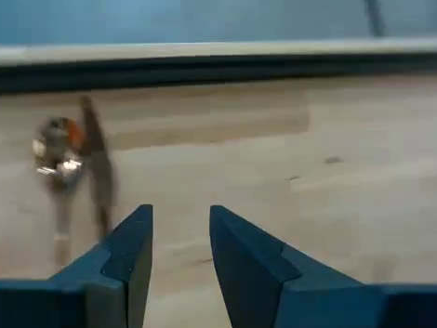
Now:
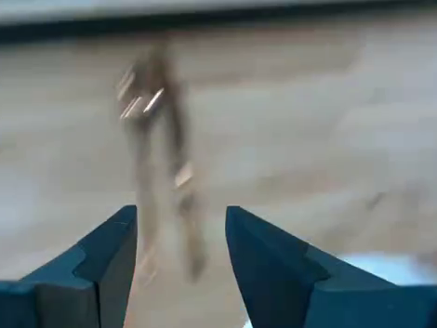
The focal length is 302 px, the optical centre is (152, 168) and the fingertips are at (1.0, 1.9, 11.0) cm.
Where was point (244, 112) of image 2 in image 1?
[180, 173]
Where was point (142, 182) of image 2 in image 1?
[61, 255]
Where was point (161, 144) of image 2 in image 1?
[85, 207]
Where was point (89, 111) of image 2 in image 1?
[6, 172]
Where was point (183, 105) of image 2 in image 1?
[111, 163]
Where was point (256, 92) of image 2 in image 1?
[193, 151]
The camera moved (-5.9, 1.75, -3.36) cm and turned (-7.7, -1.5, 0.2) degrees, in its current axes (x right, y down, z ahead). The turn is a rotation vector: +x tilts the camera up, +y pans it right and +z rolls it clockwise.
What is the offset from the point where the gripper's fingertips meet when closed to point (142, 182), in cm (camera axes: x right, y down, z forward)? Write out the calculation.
Same point in image 1: (61, 255)
Lens distortion: small
Without the rotation = (61, 255) rotated by (7.7, 1.5, -0.2) degrees = (72, 212)
Shift in x = 72 - 142 = -70 px
Pixels from centre = 72 - 152 = -80 px
Depth = (focal length × move right - pixels from centre × move ahead) / shift = (302 × (-5.9) - (-80) × (-3.36)) / (-70) = (-1781.8 - 268.8) / (-70) = -2050.6 / (-70) = 29.3 cm
Right of the camera = (x - centre x) × depth / focal length = (142 - 152) × 29.3 / 302 = -1.0 cm
Down from the camera = (y - centre y) × depth / focal length = (182 - 168) × 29.3 / 302 = 1.4 cm
From the fingertips = (right, down, depth) - fingertips = (-1.0, 1.4, 29.3) - (1.0, 1.9, 11.0) = (-2.0, -0.5, 18.3) cm
Between the fingers? no
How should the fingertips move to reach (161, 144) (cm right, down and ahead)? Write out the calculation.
Same point in image 1: (85, 207)
Lens distortion: small
Without the rotation = (85, 207) rotated by (7.7, 1.5, -0.2) degrees = (94, 166)
Shift in x = 94 - 161 = -67 px
Pixels from centre = 94 - 152 = -58 px
Depth = (focal length × move right - pixels from centre × move ahead) / shift = (302 × (-5.9) - (-58) × (-3.36)) / (-67) = (-1781.8 - 194.88) / (-67) = -1976.68 / (-67) = 29.5 cm
Right of the camera = (x - centre x) × depth / focal length = (161 - 152) × 29.5 / 302 = 0.9 cm
Down from the camera = (y - centre y) × depth / focal length = (144 - 168) × 29.5 / 302 = -2.3 cm
From the fingertips = (right, down, depth) - fingertips = (0.9, -2.3, 29.5) - (1.0, 1.9, 11.0) = (-0.1, -4.2, 18.5) cm
Between the fingers? no
